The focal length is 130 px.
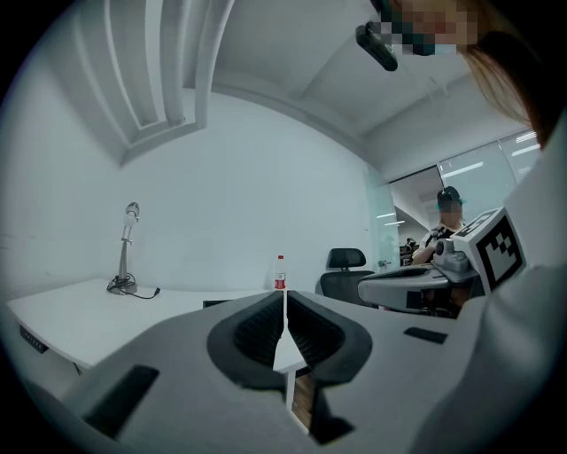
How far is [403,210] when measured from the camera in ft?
9.238

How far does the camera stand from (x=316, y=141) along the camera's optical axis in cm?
132.2

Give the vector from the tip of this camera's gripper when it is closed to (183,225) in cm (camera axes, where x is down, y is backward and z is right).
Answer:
(-5.8, -56.0, -58.6)

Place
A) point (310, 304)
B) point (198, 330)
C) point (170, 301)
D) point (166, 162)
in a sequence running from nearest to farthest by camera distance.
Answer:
point (198, 330) → point (310, 304) → point (170, 301) → point (166, 162)

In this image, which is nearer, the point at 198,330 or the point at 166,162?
the point at 198,330

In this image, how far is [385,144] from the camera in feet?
6.624

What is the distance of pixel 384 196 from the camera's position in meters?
1.865

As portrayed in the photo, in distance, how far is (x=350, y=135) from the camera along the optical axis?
2.040 m

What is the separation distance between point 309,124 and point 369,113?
58.00 inches

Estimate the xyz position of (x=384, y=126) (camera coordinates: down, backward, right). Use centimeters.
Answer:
(-205.7, -196.7, 205.4)

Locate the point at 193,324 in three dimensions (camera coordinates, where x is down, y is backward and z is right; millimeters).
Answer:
(49, -51, -45)

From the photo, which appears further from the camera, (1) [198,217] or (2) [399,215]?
(2) [399,215]

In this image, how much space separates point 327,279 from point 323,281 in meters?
0.035

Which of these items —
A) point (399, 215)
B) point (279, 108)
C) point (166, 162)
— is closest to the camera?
point (166, 162)

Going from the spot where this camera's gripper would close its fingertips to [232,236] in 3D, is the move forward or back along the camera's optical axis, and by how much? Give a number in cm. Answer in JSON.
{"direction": "forward", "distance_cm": 68.2}

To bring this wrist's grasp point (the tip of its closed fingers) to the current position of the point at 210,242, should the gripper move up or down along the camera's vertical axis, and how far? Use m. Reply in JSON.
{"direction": "down", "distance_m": 0.041}

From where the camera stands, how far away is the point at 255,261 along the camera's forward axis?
832 millimetres

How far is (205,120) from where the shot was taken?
0.735 meters

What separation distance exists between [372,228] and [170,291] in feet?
6.701

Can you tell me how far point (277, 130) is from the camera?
3.592ft

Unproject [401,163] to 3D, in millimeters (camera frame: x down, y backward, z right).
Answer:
(-1149, -1831, 2149)

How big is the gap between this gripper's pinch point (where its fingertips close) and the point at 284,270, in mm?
687

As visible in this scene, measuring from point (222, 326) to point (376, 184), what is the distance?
2.405m

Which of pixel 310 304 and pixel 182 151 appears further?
pixel 182 151

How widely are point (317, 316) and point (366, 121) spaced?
10.826ft

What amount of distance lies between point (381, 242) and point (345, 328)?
2.022 metres

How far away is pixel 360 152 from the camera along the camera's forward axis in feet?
6.845
